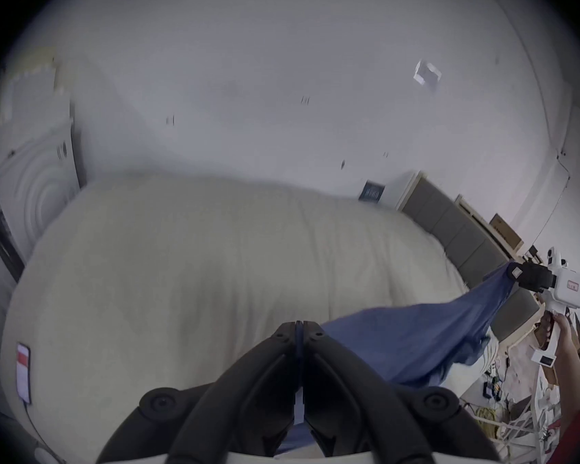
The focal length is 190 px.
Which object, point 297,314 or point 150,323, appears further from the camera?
point 297,314

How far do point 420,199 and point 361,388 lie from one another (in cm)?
143.2

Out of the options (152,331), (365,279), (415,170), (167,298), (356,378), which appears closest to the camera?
(356,378)

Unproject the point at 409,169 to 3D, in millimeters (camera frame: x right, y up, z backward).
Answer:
(874, 472, -1215)

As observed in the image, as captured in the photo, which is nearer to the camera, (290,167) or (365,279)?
(365,279)

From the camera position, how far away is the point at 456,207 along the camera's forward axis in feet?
2.843

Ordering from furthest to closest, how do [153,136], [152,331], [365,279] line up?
[153,136]
[365,279]
[152,331]

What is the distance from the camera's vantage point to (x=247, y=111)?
0.828 m

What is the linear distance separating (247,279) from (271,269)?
0.277 ft

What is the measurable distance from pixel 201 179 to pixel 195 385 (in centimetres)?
84.8

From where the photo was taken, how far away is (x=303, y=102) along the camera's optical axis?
33.38 inches

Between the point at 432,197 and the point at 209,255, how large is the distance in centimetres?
130.8

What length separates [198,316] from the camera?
0.391 meters

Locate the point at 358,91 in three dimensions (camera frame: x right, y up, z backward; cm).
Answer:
(35.4, 76.2, -83.2)

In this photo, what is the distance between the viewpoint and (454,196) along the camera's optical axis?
148.9 cm

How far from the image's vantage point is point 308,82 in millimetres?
779

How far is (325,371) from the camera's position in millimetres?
66

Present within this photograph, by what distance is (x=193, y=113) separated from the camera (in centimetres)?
77.0

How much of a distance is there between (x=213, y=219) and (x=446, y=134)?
165.6cm

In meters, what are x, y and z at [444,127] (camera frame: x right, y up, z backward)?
(1.120, 0.801, -1.004)

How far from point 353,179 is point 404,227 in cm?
44.5

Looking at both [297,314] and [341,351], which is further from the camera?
[297,314]

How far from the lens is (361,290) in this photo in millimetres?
589
